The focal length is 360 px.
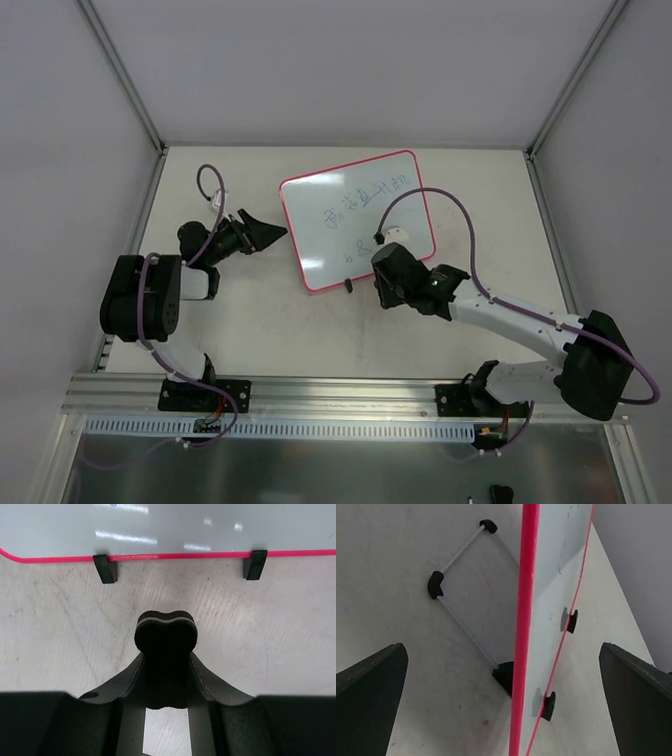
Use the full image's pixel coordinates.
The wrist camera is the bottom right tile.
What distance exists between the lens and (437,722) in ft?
0.873

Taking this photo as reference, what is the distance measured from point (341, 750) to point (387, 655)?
0.041m

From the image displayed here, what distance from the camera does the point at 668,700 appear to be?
8.9 cm

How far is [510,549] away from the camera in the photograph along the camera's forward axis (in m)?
0.436

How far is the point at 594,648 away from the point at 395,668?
0.458 meters

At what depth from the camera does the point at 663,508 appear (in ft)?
2.554

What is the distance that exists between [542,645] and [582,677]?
0.878 ft

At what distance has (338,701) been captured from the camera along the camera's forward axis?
0.092 metres

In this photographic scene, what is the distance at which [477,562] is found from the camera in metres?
0.372

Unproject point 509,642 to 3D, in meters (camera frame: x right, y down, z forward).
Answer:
(0.006, 0.013, 0.374)

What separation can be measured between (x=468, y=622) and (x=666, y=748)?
0.253 metres

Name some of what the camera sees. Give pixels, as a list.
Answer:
- thin wire stand (436, 584)

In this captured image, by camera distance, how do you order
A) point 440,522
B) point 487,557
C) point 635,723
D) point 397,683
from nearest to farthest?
point 635,723 → point 397,683 → point 440,522 → point 487,557

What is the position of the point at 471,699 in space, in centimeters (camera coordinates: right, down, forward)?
(-2.7, 5.8, 30.2)

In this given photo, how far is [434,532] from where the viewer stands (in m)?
0.330

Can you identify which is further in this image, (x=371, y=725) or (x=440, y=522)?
(x=440, y=522)

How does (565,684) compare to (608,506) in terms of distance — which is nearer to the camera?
(565,684)

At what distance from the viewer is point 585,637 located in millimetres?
542
